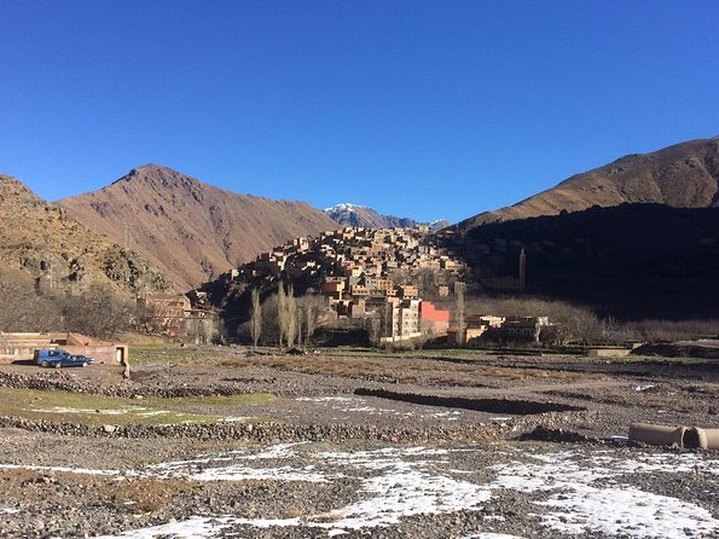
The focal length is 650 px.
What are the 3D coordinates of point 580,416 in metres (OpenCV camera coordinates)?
(8.26, 5.49, 24.15)

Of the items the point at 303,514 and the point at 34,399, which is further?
the point at 34,399

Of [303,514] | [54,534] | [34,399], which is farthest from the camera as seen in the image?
[34,399]

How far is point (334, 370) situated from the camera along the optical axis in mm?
51981

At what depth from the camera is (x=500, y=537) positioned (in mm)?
8684

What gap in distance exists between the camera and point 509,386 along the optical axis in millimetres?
39384

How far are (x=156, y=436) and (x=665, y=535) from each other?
47.5 feet

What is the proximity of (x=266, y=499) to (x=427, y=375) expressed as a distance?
3782cm

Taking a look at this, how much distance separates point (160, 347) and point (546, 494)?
74082mm

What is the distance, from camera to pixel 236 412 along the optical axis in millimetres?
25266

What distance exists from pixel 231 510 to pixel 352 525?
1.98 meters

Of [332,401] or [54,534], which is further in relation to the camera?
[332,401]

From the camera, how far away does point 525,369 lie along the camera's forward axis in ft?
181

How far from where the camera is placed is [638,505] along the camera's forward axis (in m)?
10.5

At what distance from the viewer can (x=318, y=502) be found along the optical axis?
10.8 meters

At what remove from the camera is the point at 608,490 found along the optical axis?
11.7 metres

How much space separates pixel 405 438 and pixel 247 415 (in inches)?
298

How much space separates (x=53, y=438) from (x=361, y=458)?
8.79m

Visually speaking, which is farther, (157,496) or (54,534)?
(157,496)

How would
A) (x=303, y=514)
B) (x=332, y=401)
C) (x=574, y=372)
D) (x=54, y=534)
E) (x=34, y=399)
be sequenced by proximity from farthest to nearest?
(x=574, y=372) → (x=332, y=401) → (x=34, y=399) → (x=303, y=514) → (x=54, y=534)

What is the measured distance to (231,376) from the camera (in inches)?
1767

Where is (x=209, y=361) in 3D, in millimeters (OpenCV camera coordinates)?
(-13355, 8265, 58676)

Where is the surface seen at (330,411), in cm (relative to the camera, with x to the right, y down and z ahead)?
(-117, 577, 2656)
